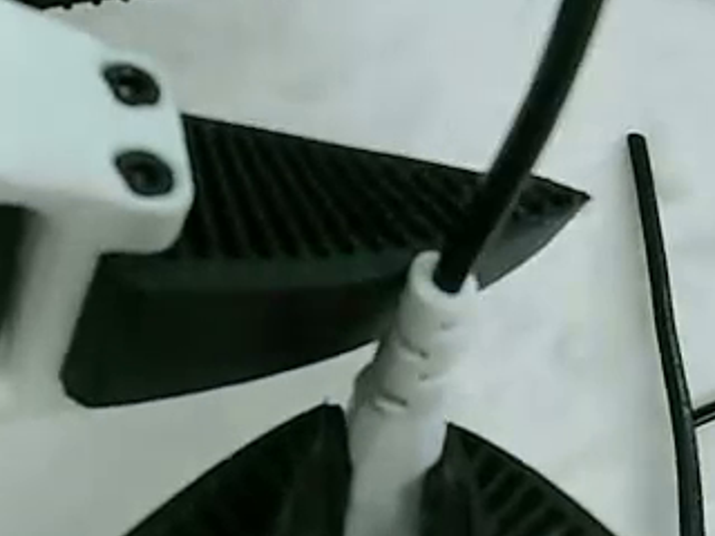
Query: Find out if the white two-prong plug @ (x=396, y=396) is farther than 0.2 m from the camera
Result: no
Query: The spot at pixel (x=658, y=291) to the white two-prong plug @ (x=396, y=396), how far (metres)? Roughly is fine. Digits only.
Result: 0.13
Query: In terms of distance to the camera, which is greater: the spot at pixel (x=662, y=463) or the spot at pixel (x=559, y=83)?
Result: spot at pixel (x=662, y=463)
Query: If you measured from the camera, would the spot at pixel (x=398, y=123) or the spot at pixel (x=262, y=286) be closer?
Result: spot at pixel (x=262, y=286)
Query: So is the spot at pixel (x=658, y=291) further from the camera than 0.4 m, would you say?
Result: no
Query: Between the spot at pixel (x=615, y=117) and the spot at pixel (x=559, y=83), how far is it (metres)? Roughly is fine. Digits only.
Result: 0.18
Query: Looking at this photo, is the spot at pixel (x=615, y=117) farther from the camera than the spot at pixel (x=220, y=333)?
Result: yes
